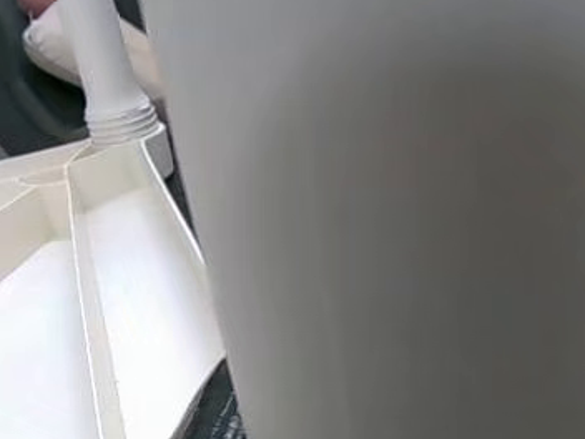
- the surface at (x=472, y=123) distance from lens: 1.8 inches
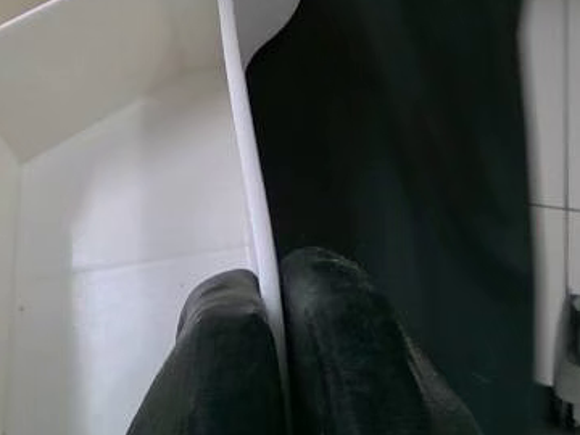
- the surface at (x=266, y=237) distance from lens: 3.6 inches
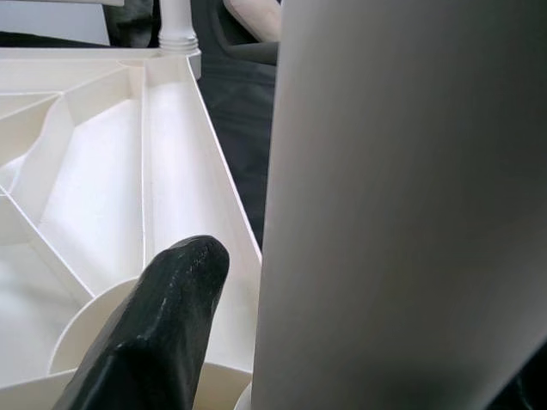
- the surface at (x=197, y=309) distance from lens: 2.9 inches
